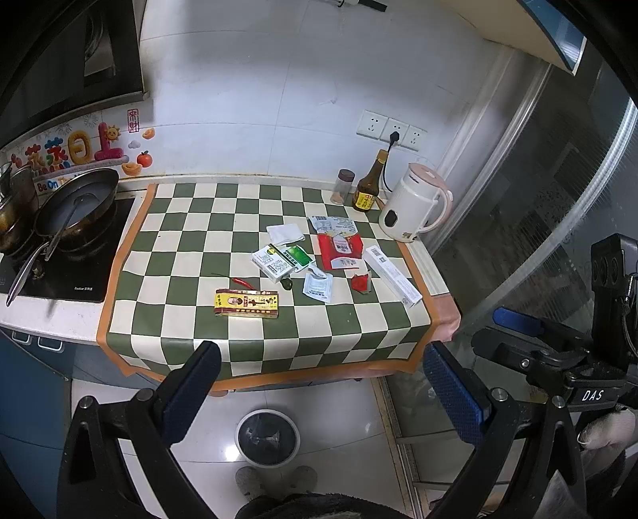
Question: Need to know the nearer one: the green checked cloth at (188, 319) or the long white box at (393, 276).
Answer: Out of the green checked cloth at (188, 319) and the long white box at (393, 276), closest to the camera is the green checked cloth.

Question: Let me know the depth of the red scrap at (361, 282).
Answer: From the lens, the red scrap at (361, 282) is about 52.2 centimeters away.

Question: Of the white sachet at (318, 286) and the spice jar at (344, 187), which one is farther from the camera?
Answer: Seen from the camera, of the spice jar at (344, 187) and the white sachet at (318, 286) the further one is the spice jar.

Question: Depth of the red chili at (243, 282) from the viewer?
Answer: The red chili at (243, 282) lies at roughly 44.6 centimeters from the camera.

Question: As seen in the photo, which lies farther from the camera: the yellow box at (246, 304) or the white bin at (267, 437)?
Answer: Of the two, the yellow box at (246, 304) and the white bin at (267, 437), the farther is the white bin.

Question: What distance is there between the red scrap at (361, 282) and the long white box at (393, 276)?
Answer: The red scrap at (361, 282) and the long white box at (393, 276) are 8.8 centimeters apart.

